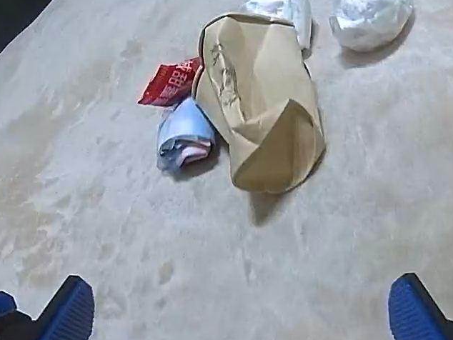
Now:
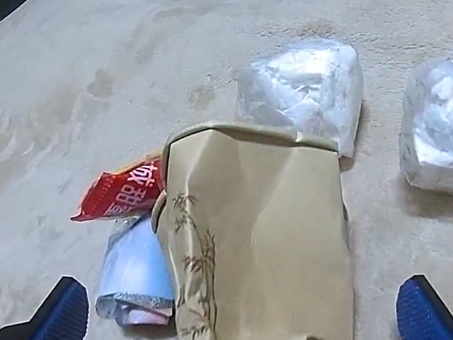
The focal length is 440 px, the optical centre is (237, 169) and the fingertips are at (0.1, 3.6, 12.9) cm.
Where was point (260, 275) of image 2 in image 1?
[260, 86]
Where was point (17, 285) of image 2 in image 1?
[84, 187]
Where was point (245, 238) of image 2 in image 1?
[250, 69]
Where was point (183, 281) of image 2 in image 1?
[221, 83]
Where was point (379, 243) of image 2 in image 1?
[330, 84]
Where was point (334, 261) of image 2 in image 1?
[300, 77]
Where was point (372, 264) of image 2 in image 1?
[327, 94]
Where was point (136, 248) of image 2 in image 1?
[183, 112]
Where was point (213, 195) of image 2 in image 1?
[231, 47]
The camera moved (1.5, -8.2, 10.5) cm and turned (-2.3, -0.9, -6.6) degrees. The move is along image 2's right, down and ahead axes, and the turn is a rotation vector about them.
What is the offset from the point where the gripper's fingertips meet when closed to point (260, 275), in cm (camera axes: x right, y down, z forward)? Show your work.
Match in image 1: (260, 86)
Lens distortion: small
Corrected for the turn = (260, 86) rotated by (2.3, 0.9, 6.6) degrees = (278, 71)
Parallax in y = 71 − 275 = -204 px
Pixels from centre = 71 − 169 = -98 px
Depth = (focal length × move down − pixels from centre × move ahead) / parallax = (440 × (-8.2) − (-98) × 10.5) / (-204) = (-3608 − (-1029)) / (-204) = -2579 / (-204) = 12.6 cm
Right of the camera = (x − centre x) × depth / focal length = (260 − 237) × 12.6 / 440 = 0.7 cm
Down from the camera = (y − centre y) × depth / focal length = (275 − 169) × 12.6 / 440 = 3.0 cm
Offset = (right, down, depth) − fingertips = (0.7, 3.0, 12.6) − (0.1, 3.6, 12.9) = (0.6, -0.6, -0.3) cm
Between the fingers? yes
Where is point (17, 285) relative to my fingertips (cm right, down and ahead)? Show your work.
Match in image 1: (84, 187)
Lens distortion: too large to triangulate
Depth ≈ 23.3 cm
Right of the camera ≈ -13.2 cm
Down from the camera ≈ 7.0 cm
Offset = (right, down, depth) − fingertips = (-13.2, 7.0, 23.3) − (0.1, 3.6, 12.9) = (-13.3, 3.4, 10.4) cm
Between the fingers? no
